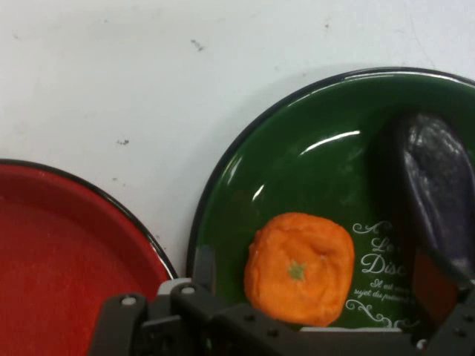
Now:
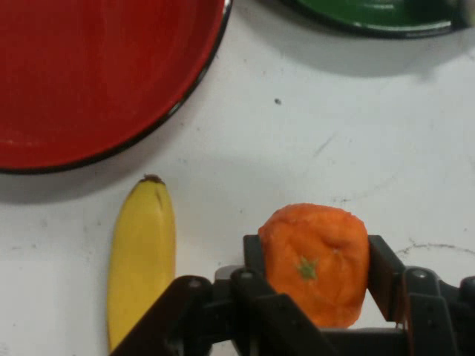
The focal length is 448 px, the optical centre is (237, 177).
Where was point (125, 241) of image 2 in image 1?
out of view
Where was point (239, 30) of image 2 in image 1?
out of view
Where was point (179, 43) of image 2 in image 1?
out of view
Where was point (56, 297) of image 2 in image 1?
out of view
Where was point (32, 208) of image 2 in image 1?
out of view
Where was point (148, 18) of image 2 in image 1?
out of view
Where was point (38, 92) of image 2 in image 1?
out of view
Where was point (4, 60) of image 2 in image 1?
out of view
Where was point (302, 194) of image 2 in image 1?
out of view
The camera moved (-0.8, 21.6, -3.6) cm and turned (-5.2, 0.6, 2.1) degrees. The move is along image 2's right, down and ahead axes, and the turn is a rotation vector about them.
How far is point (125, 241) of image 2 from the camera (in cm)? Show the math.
In image 1: out of view, so can't triangulate
Depth ≈ 25.7 cm
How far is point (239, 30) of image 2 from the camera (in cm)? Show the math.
In image 1: out of view, so can't triangulate
Depth ≈ 30.0 cm
